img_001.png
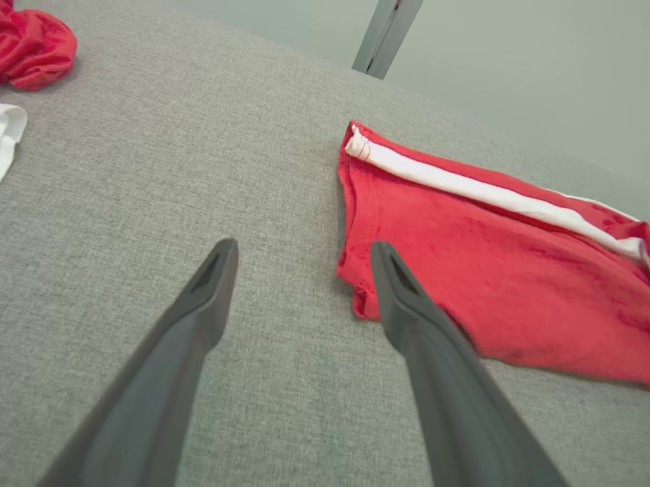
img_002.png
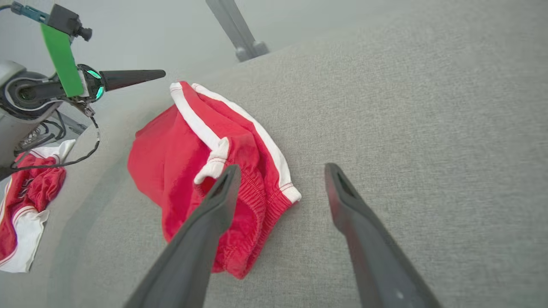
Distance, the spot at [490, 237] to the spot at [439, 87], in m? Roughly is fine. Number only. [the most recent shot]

0.14

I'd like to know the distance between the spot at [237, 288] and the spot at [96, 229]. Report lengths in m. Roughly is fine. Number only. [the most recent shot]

0.26

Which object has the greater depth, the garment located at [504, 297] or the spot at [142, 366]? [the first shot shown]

garment located at [504, 297]

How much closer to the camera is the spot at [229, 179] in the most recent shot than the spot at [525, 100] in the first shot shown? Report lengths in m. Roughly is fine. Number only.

0.65

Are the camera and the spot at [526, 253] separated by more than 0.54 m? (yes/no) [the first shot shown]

No

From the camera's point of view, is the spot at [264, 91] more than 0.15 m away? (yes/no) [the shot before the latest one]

Yes

